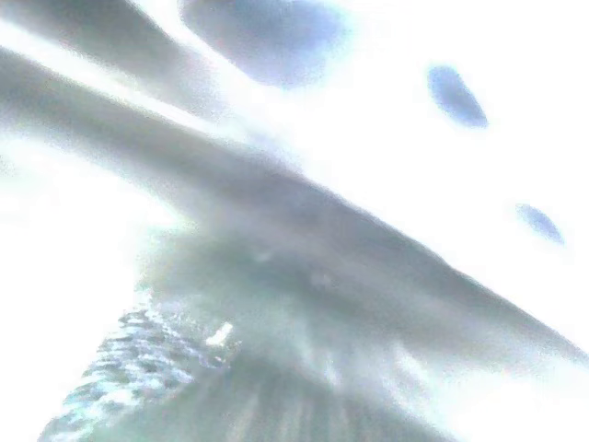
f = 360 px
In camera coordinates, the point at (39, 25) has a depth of 81 millimetres.
